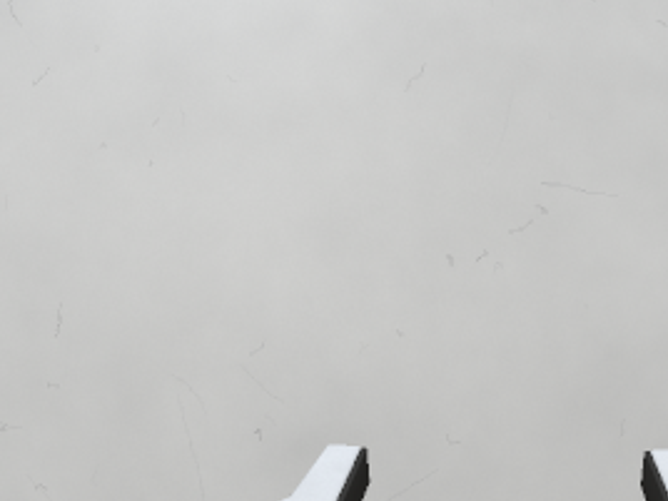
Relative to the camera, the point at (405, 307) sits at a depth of 17.1 cm.
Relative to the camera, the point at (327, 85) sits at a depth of 17.4 cm.
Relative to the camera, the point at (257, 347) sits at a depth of 16.9 cm.
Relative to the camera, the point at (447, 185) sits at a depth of 17.3 cm.
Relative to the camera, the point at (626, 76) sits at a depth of 17.8 cm.
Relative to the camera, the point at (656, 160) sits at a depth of 17.7 cm.
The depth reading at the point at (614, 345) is 17.3 cm.
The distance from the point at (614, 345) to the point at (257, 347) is 10.5 cm.
